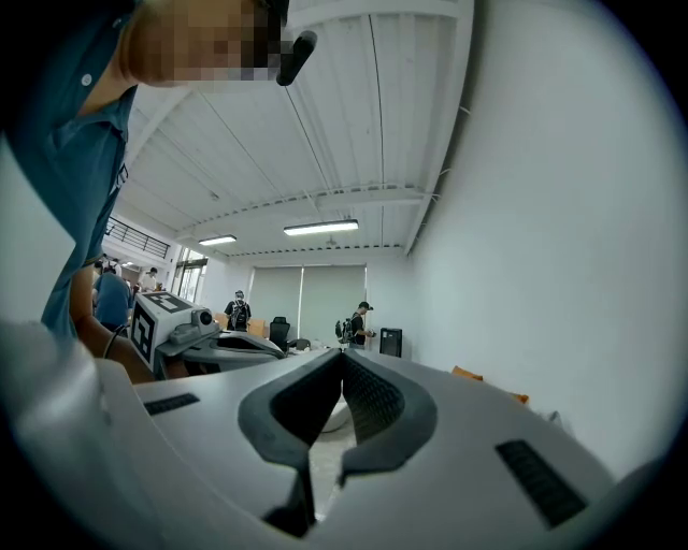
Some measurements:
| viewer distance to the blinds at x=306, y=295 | 4.10m |
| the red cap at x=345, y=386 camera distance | Can't see any red cap |
